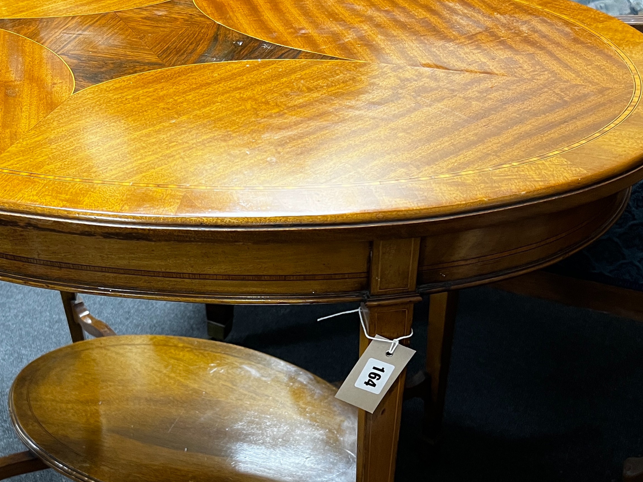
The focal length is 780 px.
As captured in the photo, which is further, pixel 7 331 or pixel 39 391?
pixel 7 331

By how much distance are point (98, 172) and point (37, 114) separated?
0.48 feet

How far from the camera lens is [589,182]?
0.66m

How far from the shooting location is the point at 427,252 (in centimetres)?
66

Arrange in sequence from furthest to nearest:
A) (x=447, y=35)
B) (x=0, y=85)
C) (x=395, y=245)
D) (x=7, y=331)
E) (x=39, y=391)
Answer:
(x=7, y=331) > (x=39, y=391) > (x=447, y=35) > (x=0, y=85) > (x=395, y=245)

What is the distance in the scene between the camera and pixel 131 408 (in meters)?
1.19

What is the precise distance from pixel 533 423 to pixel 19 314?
111 centimetres

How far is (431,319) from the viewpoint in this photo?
1.24 m

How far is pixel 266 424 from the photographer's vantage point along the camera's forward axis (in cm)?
117

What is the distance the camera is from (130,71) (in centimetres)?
86

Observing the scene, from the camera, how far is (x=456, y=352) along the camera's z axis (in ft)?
5.36

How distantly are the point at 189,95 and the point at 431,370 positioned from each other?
26.5 inches

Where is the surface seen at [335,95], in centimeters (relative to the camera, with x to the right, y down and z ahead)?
(1, -15, 81)

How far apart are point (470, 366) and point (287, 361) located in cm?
38

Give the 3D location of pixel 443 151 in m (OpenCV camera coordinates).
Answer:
(0.10, -0.08, 0.70)

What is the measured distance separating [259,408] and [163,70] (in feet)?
1.89

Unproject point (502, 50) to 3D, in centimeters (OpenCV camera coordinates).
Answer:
(20, -22, 93)

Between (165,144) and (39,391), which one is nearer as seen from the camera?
(165,144)

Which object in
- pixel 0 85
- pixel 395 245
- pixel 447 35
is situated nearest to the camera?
pixel 395 245

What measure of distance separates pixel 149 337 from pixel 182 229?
0.84 m

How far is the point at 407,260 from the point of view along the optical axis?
2.12 feet

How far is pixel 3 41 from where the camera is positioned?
914mm

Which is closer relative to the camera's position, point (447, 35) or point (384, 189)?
point (384, 189)
